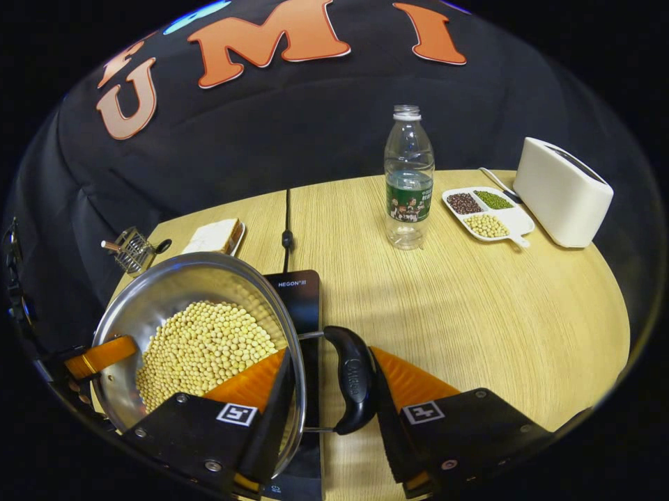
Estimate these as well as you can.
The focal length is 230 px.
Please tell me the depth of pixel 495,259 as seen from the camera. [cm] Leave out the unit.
27.4
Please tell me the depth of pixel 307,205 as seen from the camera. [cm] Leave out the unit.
44.6
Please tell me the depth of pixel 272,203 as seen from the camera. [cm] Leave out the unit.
47.5
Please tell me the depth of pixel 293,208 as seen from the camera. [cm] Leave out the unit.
44.5
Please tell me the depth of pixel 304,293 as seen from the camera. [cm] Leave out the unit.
23.2
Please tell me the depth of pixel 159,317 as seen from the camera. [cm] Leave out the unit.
20.1
